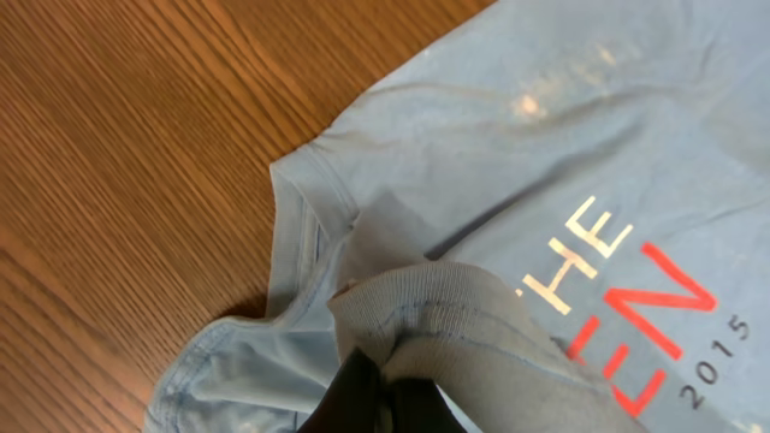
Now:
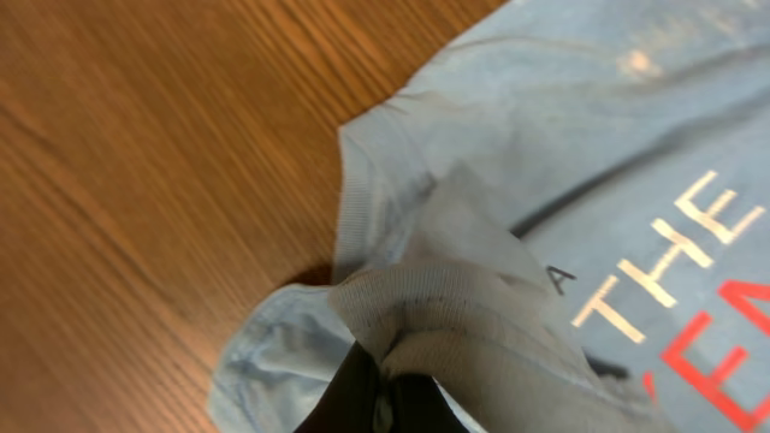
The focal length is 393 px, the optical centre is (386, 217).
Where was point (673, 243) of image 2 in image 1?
[565, 258]
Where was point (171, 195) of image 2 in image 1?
[103, 231]
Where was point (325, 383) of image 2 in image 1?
[262, 407]
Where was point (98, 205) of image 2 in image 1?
[21, 244]
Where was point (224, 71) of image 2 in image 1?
[157, 112]
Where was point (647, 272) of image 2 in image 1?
[546, 285]
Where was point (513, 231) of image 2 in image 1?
[429, 254]
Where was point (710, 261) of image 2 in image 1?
[595, 273]
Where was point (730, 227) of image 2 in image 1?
[609, 243]
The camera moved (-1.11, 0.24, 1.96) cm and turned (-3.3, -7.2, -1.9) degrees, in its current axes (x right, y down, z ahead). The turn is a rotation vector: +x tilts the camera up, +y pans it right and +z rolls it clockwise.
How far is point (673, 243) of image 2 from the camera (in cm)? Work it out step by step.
Match in image 1: (565, 258)
Lens distortion: small
Without the rotation = (565, 258) rotated by (3.3, 7.2, 1.9) degrees = (626, 244)
Shift in x = 626 - 673 = -47 px
Pixels from centre = 626 - 386 = 240 px
Depth = (focal length · move right - pixels from centre · move ahead) / shift = (393 · (-1.11) - 240 · 1.96) / (-47) = (-436.23 - 470.4) / (-47) = -906.63 / (-47) = 19.3 cm
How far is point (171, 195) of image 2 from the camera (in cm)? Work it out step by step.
Match in image 1: (103, 231)
Lens distortion: small
Without the rotation = (103, 231) rotated by (3.3, 7.2, 1.9) degrees = (172, 200)
Shift in y = 200 - 195 = 5 px, too small to triangulate
Estimated depth ≈ 20.6 cm
